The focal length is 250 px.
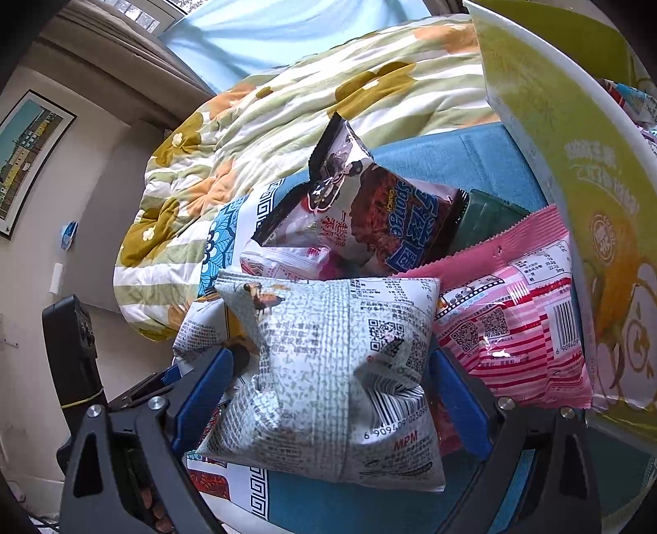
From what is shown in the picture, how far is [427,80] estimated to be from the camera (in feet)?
1.386

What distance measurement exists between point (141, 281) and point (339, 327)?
0.901 meters

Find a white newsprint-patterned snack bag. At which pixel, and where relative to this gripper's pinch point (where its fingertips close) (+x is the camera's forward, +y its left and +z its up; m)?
(329, 370), offset (-0.048, 0.001, 0.006)

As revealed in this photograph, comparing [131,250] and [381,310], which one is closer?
[381,310]

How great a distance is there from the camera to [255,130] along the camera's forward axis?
734mm

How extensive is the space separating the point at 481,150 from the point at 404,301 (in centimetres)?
19.1

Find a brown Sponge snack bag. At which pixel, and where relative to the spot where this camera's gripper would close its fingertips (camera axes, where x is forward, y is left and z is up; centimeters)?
(370, 206), offset (1.0, -2.2, 7.8)

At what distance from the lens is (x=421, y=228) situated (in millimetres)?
150

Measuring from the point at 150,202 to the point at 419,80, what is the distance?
100.5 cm

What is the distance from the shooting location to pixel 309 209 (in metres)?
0.151

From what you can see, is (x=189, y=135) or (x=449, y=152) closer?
(x=449, y=152)

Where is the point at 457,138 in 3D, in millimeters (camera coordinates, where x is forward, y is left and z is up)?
(200, -127, 140)

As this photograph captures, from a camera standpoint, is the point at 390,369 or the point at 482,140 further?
the point at 482,140

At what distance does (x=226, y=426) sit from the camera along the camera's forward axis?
0.295ft

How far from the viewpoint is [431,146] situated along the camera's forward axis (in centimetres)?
21.2

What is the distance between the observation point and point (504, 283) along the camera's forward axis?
0.345ft

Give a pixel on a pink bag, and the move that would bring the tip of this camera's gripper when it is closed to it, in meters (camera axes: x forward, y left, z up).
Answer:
(513, 321), offset (-0.032, -0.087, 0.017)

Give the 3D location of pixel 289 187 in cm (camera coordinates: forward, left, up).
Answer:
(29.0, 4.9, 11.1)

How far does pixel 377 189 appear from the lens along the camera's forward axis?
0.137 metres

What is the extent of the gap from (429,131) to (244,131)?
662 mm
